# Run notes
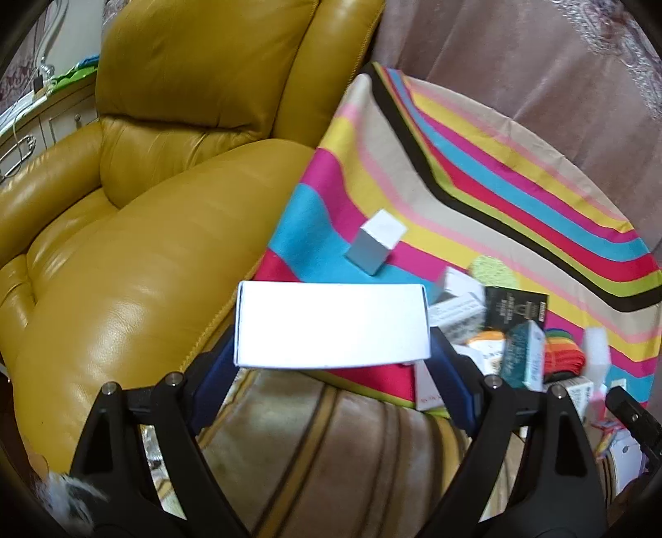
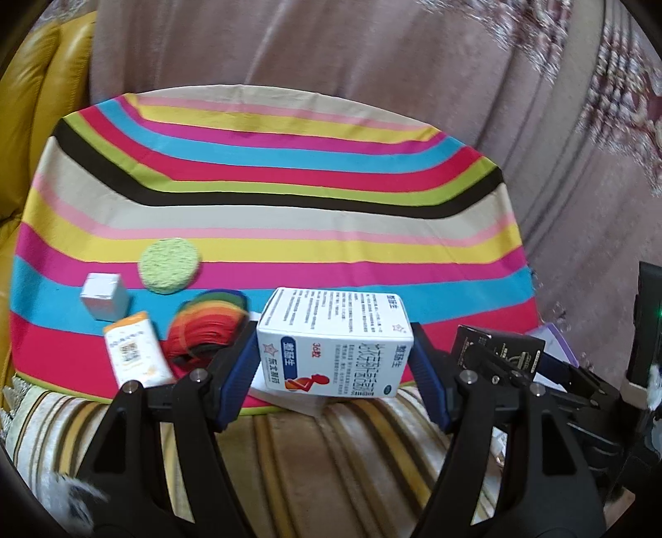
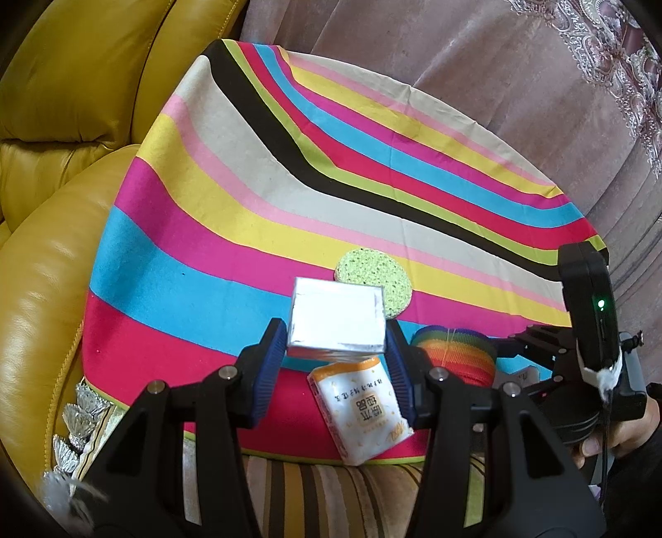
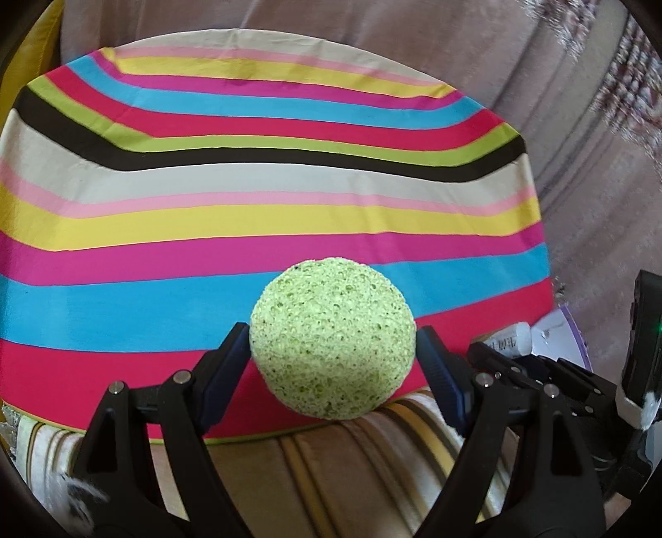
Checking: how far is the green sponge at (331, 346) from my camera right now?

101 mm

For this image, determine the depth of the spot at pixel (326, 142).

385 mm

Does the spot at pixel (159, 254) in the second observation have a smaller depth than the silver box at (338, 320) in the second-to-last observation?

no

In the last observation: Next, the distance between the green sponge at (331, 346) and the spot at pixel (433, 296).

184 mm

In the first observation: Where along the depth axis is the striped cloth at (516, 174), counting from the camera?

462 mm

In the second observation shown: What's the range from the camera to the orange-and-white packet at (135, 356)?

148 mm

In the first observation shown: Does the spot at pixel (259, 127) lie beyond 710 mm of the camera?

no

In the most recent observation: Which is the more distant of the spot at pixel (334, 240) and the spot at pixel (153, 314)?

the spot at pixel (334, 240)

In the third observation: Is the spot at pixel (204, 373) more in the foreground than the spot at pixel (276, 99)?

yes

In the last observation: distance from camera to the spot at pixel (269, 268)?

217 mm

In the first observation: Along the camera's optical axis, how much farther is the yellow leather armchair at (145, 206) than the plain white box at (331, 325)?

104 mm

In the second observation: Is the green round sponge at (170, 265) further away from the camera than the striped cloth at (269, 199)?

no

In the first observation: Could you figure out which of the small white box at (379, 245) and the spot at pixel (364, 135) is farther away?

the spot at pixel (364, 135)

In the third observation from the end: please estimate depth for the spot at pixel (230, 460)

107 mm

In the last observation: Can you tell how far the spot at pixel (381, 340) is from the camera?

104 mm

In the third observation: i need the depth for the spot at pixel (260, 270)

221 mm

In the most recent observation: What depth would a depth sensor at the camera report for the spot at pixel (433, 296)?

251 mm

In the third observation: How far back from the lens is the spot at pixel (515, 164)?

516 mm

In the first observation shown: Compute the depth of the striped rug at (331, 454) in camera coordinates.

109 mm

